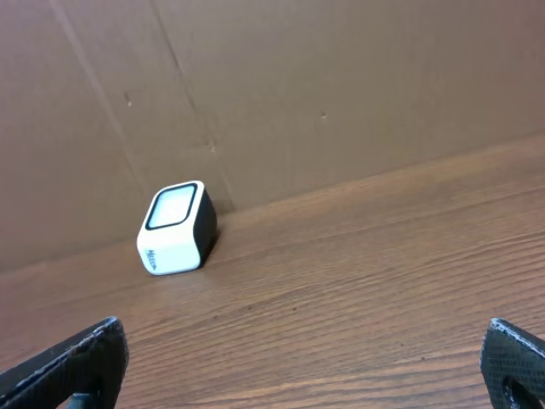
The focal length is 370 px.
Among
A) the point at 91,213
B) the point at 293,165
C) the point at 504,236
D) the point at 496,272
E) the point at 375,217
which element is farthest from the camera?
the point at 91,213

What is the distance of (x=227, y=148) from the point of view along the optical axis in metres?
0.62

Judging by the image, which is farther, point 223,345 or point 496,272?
point 223,345

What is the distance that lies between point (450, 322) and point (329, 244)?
19.2 cm

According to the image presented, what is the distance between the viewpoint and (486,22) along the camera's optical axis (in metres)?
0.50

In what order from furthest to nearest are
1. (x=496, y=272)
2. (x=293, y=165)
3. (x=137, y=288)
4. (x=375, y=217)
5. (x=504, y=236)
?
1. (x=293, y=165)
2. (x=137, y=288)
3. (x=375, y=217)
4. (x=504, y=236)
5. (x=496, y=272)

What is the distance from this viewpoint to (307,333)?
0.35 metres

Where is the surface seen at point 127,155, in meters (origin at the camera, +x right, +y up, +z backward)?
(-0.246, 0.085, -0.650)

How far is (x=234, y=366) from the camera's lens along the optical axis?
34.4 cm

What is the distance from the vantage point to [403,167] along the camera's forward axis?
60.0 cm

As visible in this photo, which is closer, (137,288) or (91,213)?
(137,288)

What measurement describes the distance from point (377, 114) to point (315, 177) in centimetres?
14.7

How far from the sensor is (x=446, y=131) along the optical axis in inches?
22.58

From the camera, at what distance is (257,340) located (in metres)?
0.36

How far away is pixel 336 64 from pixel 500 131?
287mm

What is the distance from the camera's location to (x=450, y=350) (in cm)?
27.9

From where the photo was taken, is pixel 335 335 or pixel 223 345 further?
pixel 223 345

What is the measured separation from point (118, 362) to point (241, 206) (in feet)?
1.89

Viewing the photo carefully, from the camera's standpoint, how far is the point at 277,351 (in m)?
0.34

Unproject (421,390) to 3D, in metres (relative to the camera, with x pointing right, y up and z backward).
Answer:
(0.109, -0.135, -0.259)

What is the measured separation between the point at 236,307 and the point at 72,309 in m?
0.28

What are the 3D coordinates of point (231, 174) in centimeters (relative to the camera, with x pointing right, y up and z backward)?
(-7.0, 5.2, -64.5)

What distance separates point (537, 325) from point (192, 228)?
15.74 inches
